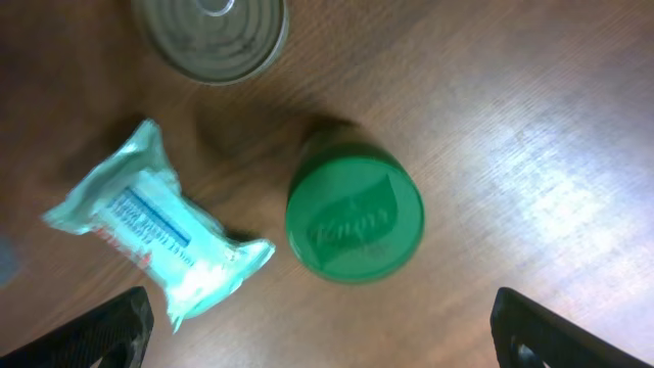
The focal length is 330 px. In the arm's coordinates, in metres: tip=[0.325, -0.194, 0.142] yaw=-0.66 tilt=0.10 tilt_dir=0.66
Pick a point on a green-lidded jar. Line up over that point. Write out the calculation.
Green-lidded jar: at (355, 211)
Going straight down, the gripper lands at: (321, 215)
Error right in the image: about 0.015 m
Error up in the image: about 0.003 m
Image right, in the arm's axes = (cos(yaw), sin(yaw)) = (cos(-0.66), sin(-0.66)) = (0.790, -0.613)
Image up, in the arm's axes = (-sin(yaw), cos(yaw)) = (0.613, 0.790)
Move = error right * image right + error up * image up = 0.015 * (0.790, -0.613) + 0.003 * (0.613, 0.790) = (0.014, -0.007) m
Target = tip + move = (0.325, -0.194) + (0.014, -0.007) = (0.339, -0.201) m
Length of the move = sqrt(0.014^2 + (-0.007)^2) = 0.016 m
Lined up before the move (within 0.02 m)? 0.016 < 0.02, so yes
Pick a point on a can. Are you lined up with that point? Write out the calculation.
Can: at (217, 39)
Going straight down, the gripper lands at: (321, 215)
Error right in the image: about -0.054 m
Error up in the image: about 0.080 m
Image right, in the arm's axes = (cos(yaw), sin(yaw)) = (cos(-0.66), sin(-0.66)) = (0.790, -0.613)
Image up, in the arm's axes = (-sin(yaw), cos(yaw)) = (0.613, 0.790)
Move = error right * image right + error up * image up = -0.054 * (0.790, -0.613) + 0.080 * (0.613, 0.790) = (0.006, 0.096) m
Target = tip + move = (0.325, -0.194) + (0.006, 0.096) = (0.331, -0.098) m
Length of the move = sqrt(0.006^2 + 0.096^2) = 0.096 m
Lined up (within 0.02 m)? 0.096 >= 0.02, so no
